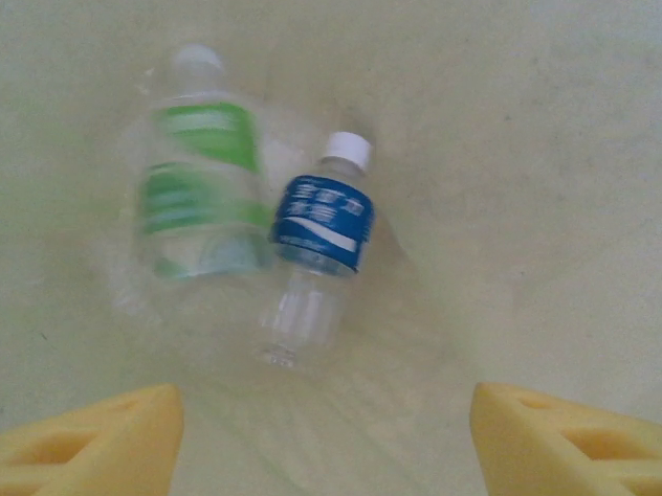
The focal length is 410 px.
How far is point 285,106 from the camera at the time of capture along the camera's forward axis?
0.319 metres

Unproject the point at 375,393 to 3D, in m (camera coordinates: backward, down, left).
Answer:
(-0.348, 0.124, -0.038)

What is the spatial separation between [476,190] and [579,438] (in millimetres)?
321

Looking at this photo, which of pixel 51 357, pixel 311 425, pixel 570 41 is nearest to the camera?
pixel 51 357

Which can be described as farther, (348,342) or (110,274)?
(348,342)

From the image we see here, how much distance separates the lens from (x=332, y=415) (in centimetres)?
33.8

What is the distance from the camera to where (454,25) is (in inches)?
14.60

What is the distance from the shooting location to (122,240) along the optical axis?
0.981ft

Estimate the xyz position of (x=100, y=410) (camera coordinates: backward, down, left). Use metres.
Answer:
(-0.075, 0.030, 0.043)

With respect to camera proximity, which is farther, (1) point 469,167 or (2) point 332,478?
(1) point 469,167

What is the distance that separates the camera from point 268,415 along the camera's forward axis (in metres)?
0.326

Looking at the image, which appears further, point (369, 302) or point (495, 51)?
point (495, 51)

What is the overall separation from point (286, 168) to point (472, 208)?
16.9 cm

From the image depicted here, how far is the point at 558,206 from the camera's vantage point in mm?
385

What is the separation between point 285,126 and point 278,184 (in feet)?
0.150

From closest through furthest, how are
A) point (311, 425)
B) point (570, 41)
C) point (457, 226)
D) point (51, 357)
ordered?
1. point (51, 357)
2. point (311, 425)
3. point (457, 226)
4. point (570, 41)

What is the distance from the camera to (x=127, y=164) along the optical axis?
29.3cm

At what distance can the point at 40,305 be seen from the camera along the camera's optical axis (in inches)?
11.35

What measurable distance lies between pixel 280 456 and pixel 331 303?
135mm

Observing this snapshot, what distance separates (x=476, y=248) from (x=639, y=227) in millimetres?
180

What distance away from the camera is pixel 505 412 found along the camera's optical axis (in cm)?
7.7

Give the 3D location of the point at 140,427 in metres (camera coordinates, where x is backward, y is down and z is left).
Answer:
(-0.073, 0.033, 0.034)

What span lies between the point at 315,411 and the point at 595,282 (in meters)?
0.282
